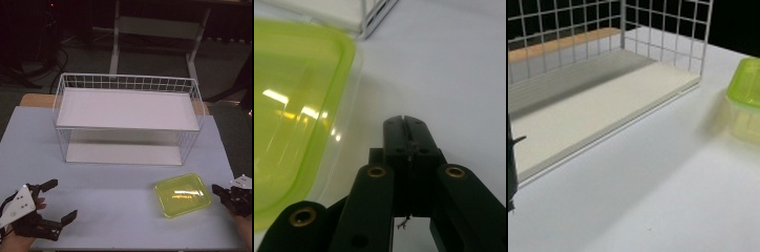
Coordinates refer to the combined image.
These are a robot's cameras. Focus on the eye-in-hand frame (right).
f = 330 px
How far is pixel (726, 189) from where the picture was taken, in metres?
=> 0.296 metres
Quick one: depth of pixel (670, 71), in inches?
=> 19.1 inches
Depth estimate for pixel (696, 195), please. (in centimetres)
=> 28.8 centimetres
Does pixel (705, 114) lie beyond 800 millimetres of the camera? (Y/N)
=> N
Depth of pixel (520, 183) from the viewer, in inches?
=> 11.3 inches
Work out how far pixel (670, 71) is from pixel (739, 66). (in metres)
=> 0.107 metres
